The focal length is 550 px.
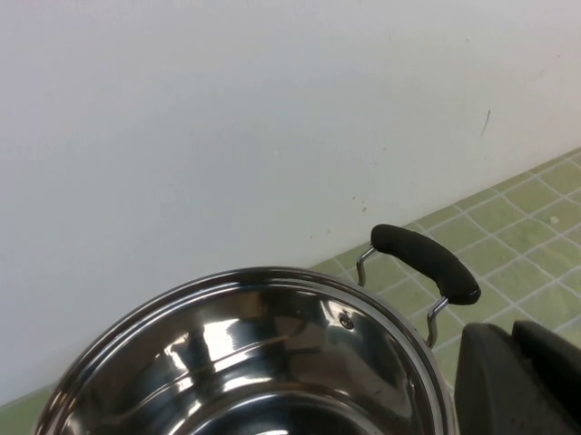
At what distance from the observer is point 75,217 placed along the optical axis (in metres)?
0.38

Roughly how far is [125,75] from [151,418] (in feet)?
0.77

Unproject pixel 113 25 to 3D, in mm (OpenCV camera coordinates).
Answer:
(-101, -117, 323)

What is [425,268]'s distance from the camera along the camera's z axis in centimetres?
33.1

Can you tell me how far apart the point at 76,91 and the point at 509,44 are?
1.133 feet

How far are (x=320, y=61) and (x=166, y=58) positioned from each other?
111 millimetres

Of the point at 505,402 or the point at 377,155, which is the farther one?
the point at 377,155

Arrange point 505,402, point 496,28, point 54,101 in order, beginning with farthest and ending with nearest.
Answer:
1. point 496,28
2. point 54,101
3. point 505,402

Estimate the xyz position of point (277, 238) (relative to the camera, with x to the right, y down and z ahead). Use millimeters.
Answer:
(-9, 12, 479)

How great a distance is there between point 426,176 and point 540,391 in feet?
1.46

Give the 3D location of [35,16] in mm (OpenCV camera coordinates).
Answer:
(-138, -115, 303)

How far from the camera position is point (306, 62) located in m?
0.39

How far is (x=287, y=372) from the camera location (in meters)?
0.41

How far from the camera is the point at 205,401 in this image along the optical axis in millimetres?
413

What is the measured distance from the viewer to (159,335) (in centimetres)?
39.0

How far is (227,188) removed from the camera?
1.393 feet

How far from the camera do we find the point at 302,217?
47.6 centimetres

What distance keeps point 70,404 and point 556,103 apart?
1.611 ft

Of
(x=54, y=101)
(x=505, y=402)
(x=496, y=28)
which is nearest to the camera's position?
(x=505, y=402)

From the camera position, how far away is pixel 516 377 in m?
0.09

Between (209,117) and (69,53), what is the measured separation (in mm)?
97

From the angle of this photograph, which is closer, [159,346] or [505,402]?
[505,402]

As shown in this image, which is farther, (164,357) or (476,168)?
(476,168)
